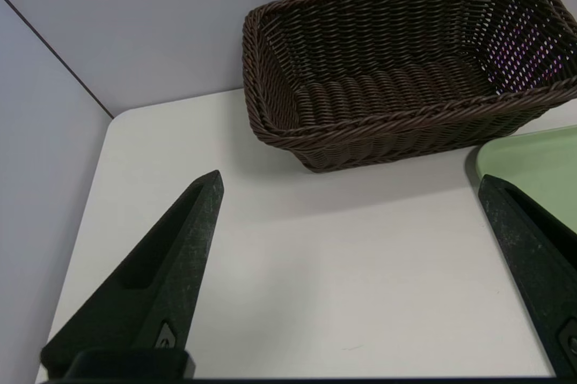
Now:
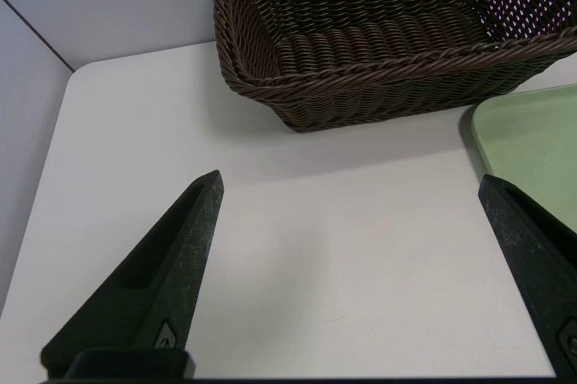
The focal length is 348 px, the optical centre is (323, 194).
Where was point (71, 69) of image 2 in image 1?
[111, 116]
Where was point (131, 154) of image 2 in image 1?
[164, 193]
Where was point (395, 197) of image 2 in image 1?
[406, 233]
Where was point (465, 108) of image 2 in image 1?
[470, 149]
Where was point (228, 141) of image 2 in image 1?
[252, 181]
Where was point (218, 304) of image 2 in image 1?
[243, 333]
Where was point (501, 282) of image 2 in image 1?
[508, 313]
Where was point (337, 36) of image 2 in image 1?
[350, 84]
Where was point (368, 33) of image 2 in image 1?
[379, 81]
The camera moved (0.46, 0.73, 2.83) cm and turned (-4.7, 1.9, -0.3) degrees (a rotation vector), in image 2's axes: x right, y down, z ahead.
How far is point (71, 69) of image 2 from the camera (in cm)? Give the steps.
Match in image 1: (111, 116)
Lens distortion: small
Without the rotation = (111, 116) rotated by (4.7, -1.9, 0.3) degrees = (90, 82)
Parallax in x = 90 - 71 = 19 px
Pixels from centre = 90 - 323 = -233 px
Depth = (focal length * move right - pixels from centre * move ahead) / parallax = (348 * 0.46 - (-233) * 2.83) / 19 = (160.08 - (-659.39)) / 19 = 819.47 / 19 = 43.1 cm
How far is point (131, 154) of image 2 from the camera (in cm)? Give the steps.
Match in image 1: (164, 193)
Lens distortion: small
Without the rotation = (164, 193) rotated by (4.7, -1.9, 0.3) degrees = (149, 163)
Parallax in x = 149 - 131 = 18 px
Pixels from centre = 149 - 323 = -174 px
Depth = (focal length * move right - pixels from centre * move ahead) / parallax = (348 * 0.46 - (-174) * 2.83) / 18 = (160.08 - (-492.42)) / 18 = 652.5 / 18 = 36.2 cm
